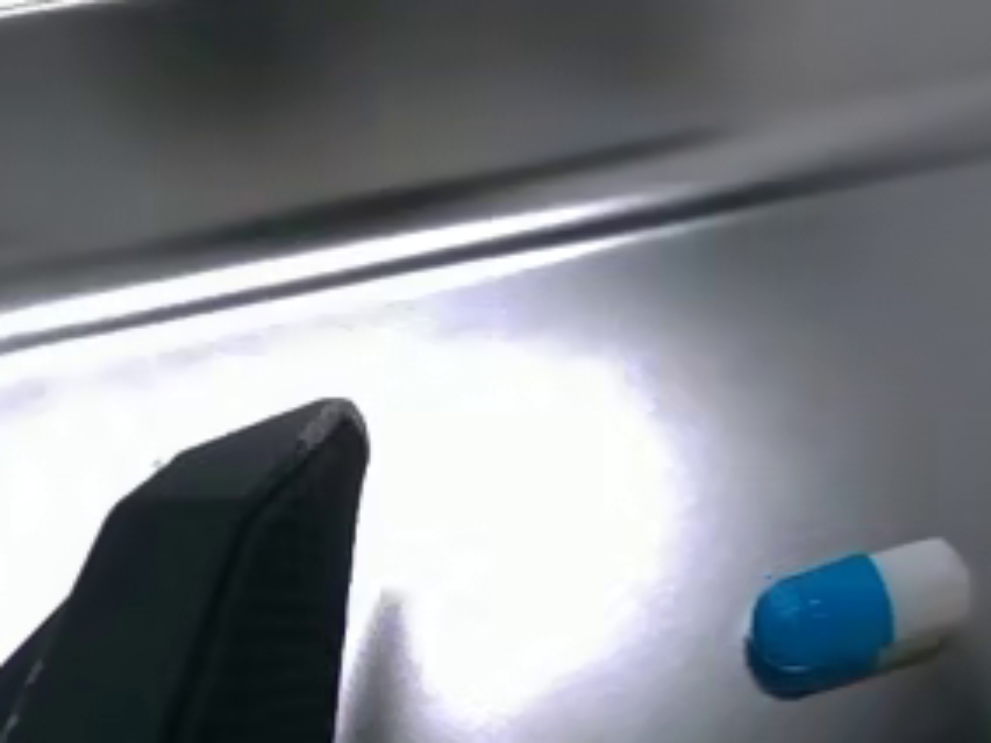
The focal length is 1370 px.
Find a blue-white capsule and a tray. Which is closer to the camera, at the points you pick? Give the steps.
Blue-white capsule: pixel (863, 615), depth: about 11.2 cm
Tray: pixel (710, 172), depth: about 13.2 cm
Comparison: 11.2 < 13.2
Closer: blue-white capsule
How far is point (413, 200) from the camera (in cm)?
12.8
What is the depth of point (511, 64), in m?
0.125
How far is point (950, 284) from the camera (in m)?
0.131
